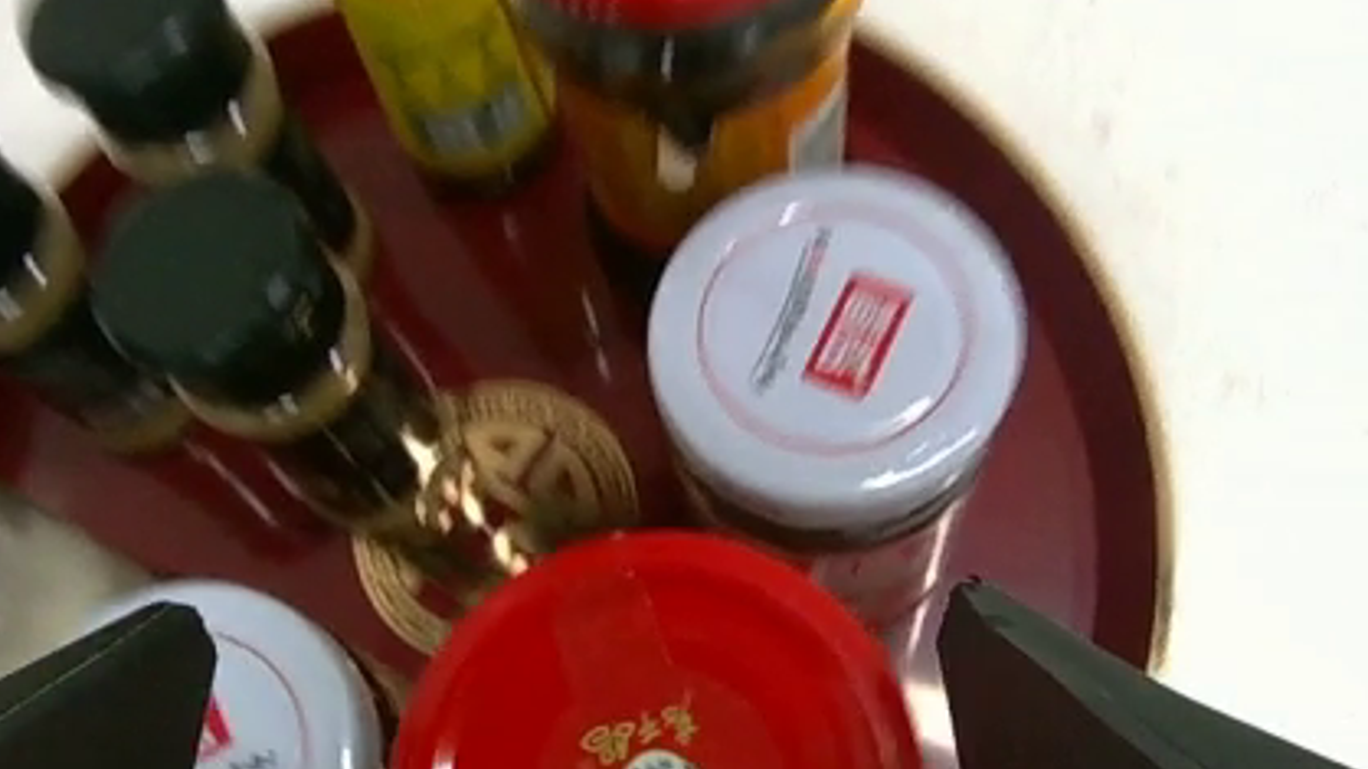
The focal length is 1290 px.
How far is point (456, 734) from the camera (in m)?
0.162
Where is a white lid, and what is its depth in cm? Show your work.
Pixel: (839, 315)
Endpoints: (649, 348), (1022, 348)
Apparent size = 1022 - 649 = 373 px
Physical size ≈ 6.1 cm
Depth = focal length * physical size / apparent size = 1290 * 6.1 / 373 = 21.1 cm
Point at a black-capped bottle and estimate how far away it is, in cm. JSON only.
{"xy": [132, 31], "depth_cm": 24.6}
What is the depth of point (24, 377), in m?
0.289
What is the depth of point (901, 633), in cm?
28.3
